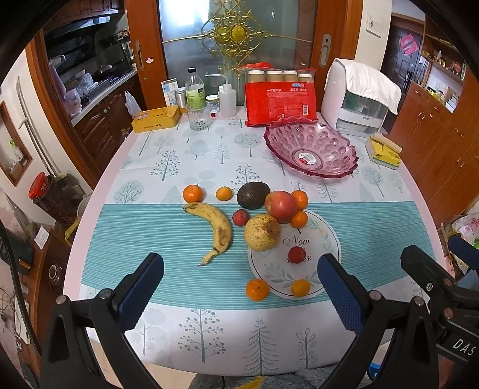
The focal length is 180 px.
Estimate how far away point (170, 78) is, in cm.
61.1
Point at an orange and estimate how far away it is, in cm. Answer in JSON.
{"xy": [257, 289], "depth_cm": 27.9}
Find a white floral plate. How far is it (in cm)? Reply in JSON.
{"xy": [318, 238], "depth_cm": 36.5}
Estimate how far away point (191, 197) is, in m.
0.394
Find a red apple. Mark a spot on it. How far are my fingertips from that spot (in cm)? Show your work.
Where the fingertips would meet: pixel (238, 250), depth ~ 13.1 cm
Red apple: pixel (280, 203), depth ~ 34.6 cm
Forward = object depth - fingertip depth = 34.6 - 13.1 = 21.5 cm
Right of the fingertips ~ 8.0 cm
Down from the fingertips ~ -3.4 cm
Distance = sqrt(forward**2 + right**2 + down**2) = sqrt(21.5**2 + 8.0**2 + (-3.4)**2) = 23.2 cm
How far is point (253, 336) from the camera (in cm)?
25.6
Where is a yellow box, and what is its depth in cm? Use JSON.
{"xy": [167, 116], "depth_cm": 58.2}
